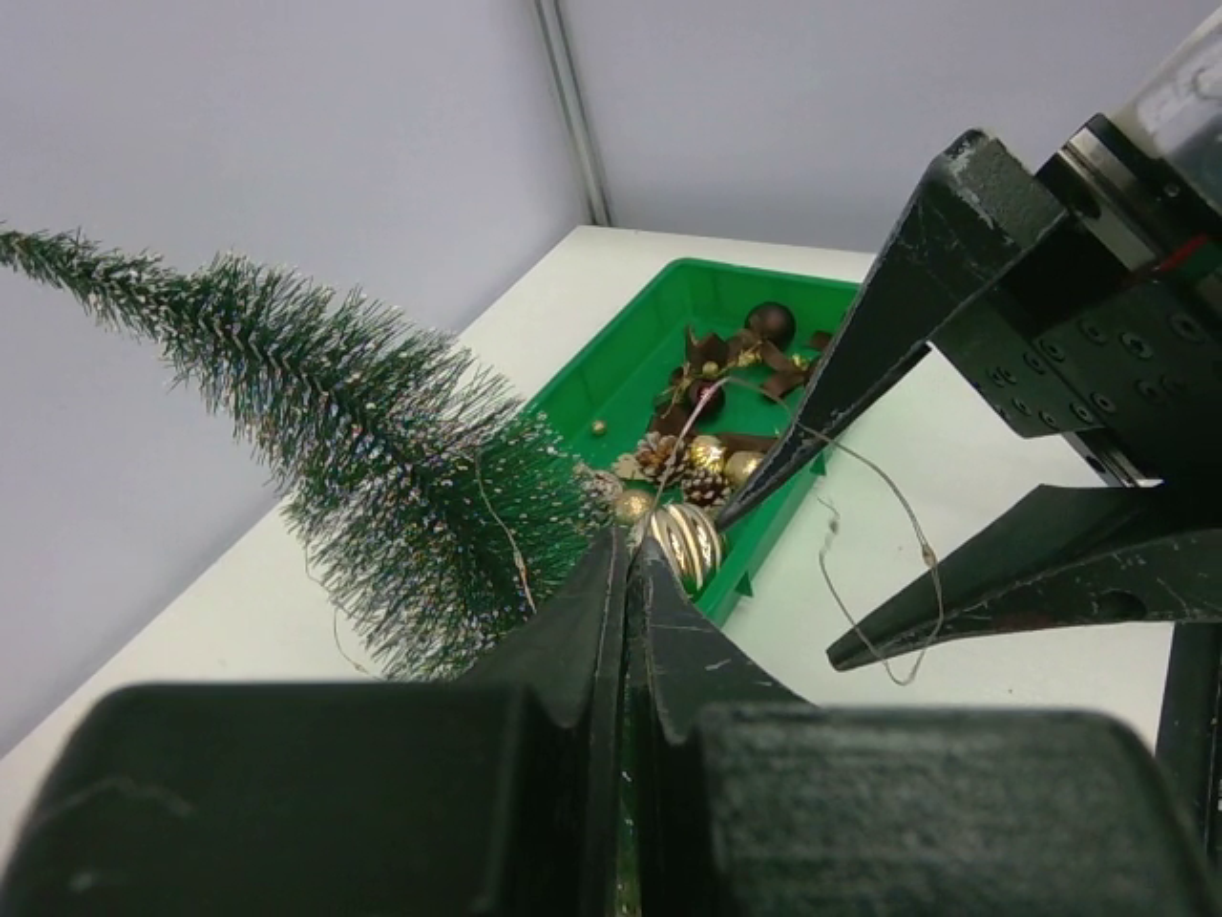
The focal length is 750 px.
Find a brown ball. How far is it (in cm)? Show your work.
Location: (770, 319)
Edge pixels: (754, 309), (792, 333)
Apparent span = √((792 − 754)² + (333 − 309)²) = 45 px
Real span ≈ 4.2 cm
Distance from the camera = focal length × real span / apparent span = 750 × 4.2 / 45 = 70.0 cm
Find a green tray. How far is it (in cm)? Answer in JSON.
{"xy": [608, 383], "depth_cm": 70.3}
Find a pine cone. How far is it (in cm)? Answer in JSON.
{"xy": [707, 488], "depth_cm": 56.3}
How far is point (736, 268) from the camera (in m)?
0.722
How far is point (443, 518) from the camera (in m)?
0.252
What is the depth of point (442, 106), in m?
0.782
